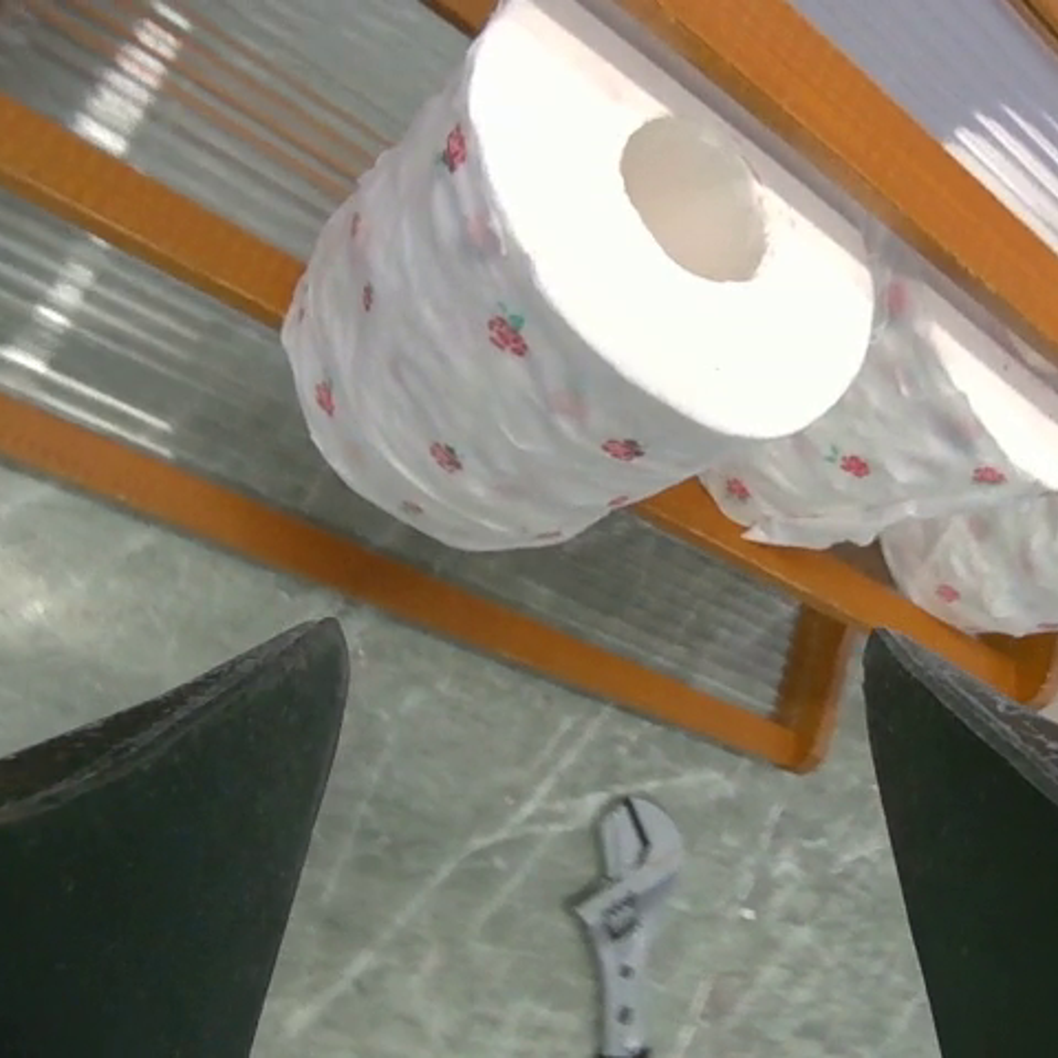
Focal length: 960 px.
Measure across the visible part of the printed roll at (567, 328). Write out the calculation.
Actual size ≈ 13.0 cm
Edge pixels: (410, 523), (729, 129)
Size in pixels = √((729 - 410)² + (523 - 129)²) = 507 px
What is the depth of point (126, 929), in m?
0.087
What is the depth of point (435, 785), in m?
0.440
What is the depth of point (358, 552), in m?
0.408
